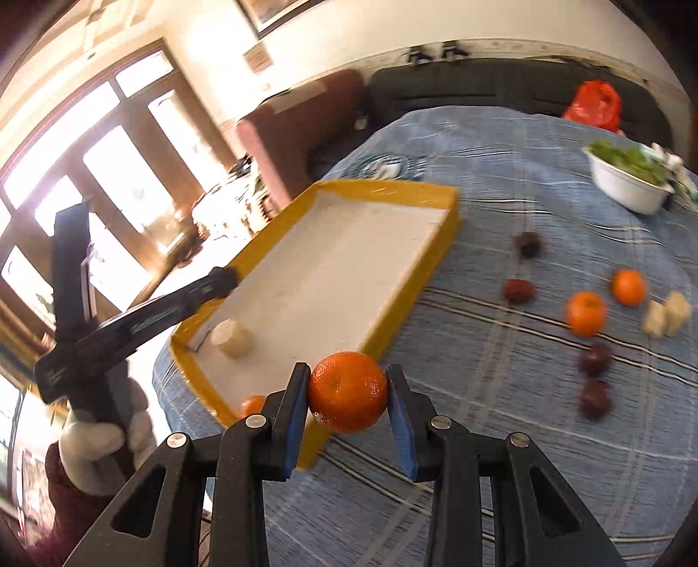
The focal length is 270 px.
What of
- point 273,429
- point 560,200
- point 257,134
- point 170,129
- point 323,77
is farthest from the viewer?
point 170,129

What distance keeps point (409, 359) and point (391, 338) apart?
0.076 ft

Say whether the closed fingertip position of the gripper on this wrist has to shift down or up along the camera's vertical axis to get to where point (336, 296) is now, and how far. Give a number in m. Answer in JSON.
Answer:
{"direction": "up", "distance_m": 0.042}

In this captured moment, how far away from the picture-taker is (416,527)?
0.123m

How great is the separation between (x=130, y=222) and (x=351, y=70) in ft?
8.493

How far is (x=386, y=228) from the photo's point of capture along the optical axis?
318 mm

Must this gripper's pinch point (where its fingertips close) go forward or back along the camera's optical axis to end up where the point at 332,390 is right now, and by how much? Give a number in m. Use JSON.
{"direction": "back", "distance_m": 0.027}

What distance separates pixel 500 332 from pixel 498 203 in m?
0.181

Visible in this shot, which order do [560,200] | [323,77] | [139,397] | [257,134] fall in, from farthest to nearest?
[323,77] → [257,134] → [560,200] → [139,397]

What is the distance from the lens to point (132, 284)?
230.3 centimetres

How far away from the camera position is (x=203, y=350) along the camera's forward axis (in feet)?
0.978

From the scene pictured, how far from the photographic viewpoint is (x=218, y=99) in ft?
7.065

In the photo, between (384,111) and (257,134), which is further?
(384,111)

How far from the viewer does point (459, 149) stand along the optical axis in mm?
385

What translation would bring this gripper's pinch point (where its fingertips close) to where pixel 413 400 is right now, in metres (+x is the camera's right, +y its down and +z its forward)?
(0.023, -0.002, -0.042)

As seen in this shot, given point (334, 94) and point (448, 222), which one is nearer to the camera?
point (448, 222)

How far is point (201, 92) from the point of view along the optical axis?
210.4cm

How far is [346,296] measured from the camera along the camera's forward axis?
0.894 feet

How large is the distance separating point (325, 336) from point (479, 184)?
27.7cm

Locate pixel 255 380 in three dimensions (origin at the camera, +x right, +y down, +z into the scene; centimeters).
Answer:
(-8.7, 7.7, 24.4)

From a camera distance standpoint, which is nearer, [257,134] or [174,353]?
[174,353]

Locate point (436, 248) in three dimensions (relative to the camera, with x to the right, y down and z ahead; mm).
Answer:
(84, -48, 235)

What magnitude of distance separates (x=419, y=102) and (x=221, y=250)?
1.984 meters

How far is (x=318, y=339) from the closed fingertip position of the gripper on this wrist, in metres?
0.124

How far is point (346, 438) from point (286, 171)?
4.624 ft

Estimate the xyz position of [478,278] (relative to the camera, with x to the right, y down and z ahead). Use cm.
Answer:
(12.6, -2.2, 23.0)

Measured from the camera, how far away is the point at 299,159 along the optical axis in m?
1.313
